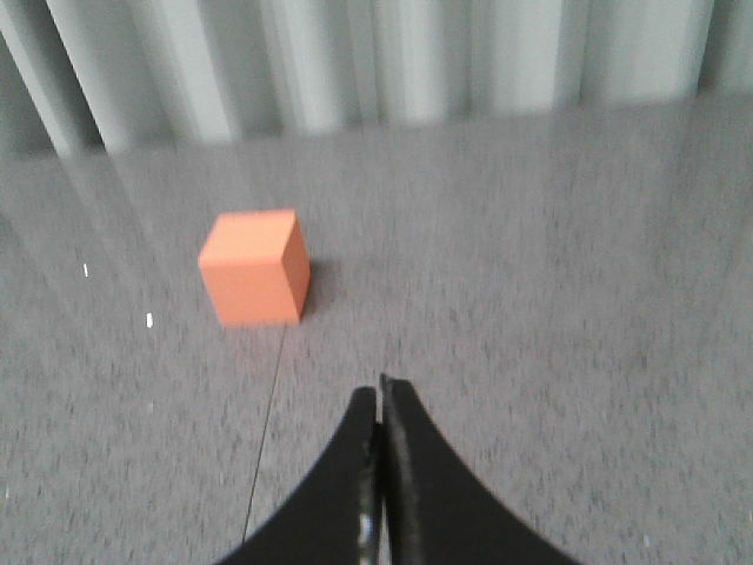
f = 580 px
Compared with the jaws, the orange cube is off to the left.
